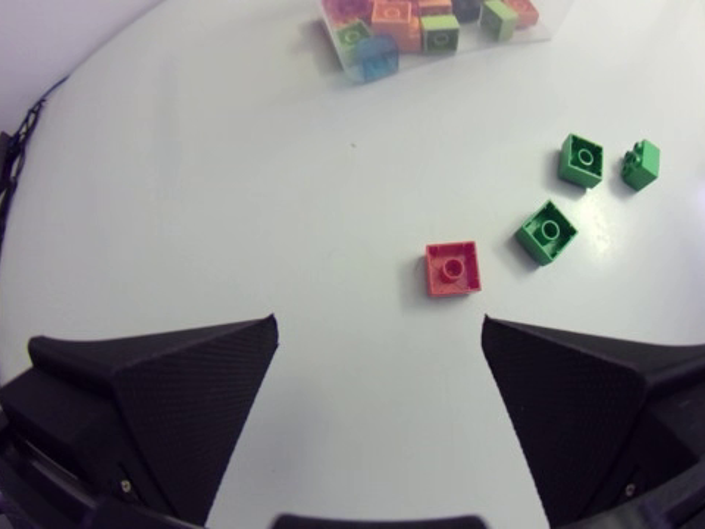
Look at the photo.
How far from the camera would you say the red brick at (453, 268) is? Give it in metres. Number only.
0.209
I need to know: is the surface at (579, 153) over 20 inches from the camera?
no
